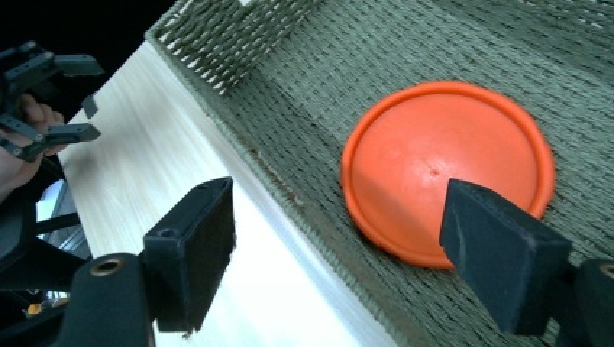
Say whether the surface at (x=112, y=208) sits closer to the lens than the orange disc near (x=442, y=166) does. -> No.
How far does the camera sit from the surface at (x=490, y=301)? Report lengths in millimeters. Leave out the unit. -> 77
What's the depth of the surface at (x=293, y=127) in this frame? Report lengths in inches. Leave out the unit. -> 12.9
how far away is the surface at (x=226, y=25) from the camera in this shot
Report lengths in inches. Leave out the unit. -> 12.5
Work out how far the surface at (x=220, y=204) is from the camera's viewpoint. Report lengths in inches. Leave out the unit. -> 3.4
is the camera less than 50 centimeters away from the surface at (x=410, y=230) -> Yes.
